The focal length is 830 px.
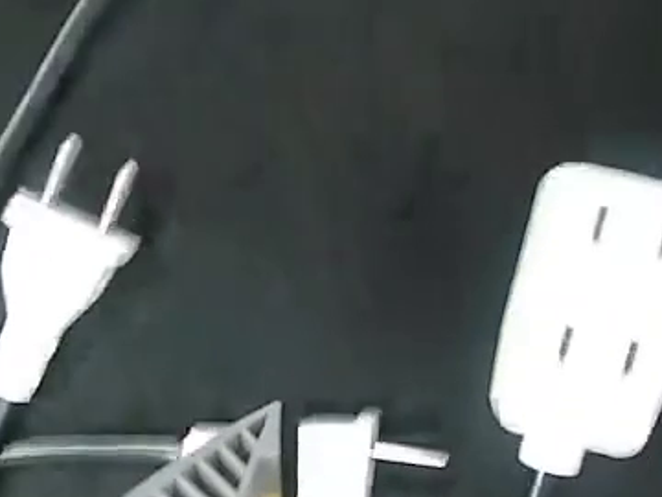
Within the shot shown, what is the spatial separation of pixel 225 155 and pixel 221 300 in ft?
0.096

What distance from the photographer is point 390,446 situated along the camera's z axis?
6.45 inches

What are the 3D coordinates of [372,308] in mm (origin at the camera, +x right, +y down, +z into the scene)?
(8, 12, 167)

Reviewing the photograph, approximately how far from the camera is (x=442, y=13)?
16.7 cm

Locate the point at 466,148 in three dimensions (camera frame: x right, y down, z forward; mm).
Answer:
(27, -20, 166)

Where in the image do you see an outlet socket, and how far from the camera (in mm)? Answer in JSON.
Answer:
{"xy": [609, 300], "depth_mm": 145}

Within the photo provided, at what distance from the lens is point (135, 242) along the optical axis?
0.544 feet

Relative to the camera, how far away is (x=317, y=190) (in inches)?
6.62

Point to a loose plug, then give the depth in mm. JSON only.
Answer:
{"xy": [350, 481], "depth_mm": 159}

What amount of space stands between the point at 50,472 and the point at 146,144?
70 mm

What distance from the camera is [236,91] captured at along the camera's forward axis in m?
0.169

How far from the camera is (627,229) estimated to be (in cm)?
14.6

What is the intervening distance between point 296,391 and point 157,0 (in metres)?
0.083

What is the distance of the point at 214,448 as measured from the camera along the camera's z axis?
114mm

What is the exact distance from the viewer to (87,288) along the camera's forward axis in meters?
0.161
